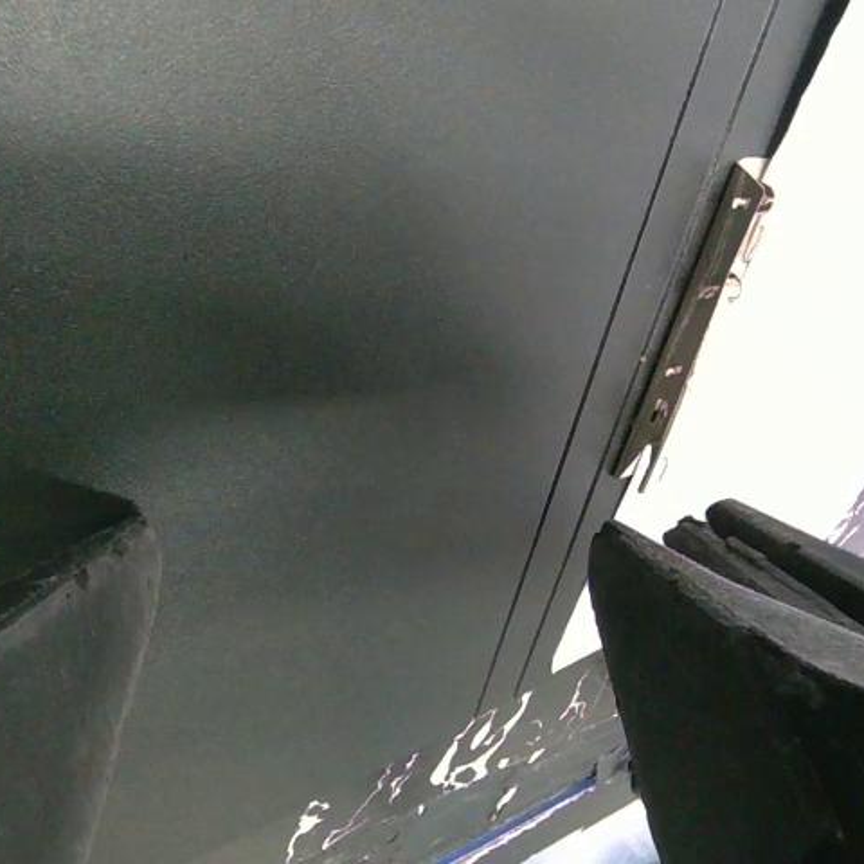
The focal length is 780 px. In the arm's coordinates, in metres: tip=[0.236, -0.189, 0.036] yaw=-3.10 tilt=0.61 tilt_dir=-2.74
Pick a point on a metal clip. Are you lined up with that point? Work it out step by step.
Metal clip: at (746, 202)
Where the gripper would land if lowered vertically: (308, 465)
Error right in the image ≈ 0.125 m
Error up in the image ≈ 0.034 m
Image right, in the arm's axes = (cos(yaw), sin(yaw)) = (cos(-3.10), sin(-3.10)) = (-0.999, -0.042)
Image up, in the arm's axes = (-sin(yaw), cos(yaw)) = (0.042, -0.999)
Move = error right * image right + error up * image up = 0.125 * (-0.999, -0.042) + 0.034 * (0.042, -0.999) = (-0.123, -0.039) m
Target = tip + move = (0.236, -0.189) + (-0.123, -0.039) = (0.113, -0.228) m
Length of the move = sqrt((-0.123)^2 + (-0.039)^2) = 0.129 m
Lined up (within 0.02 m)? 0.129 >= 0.02, so no
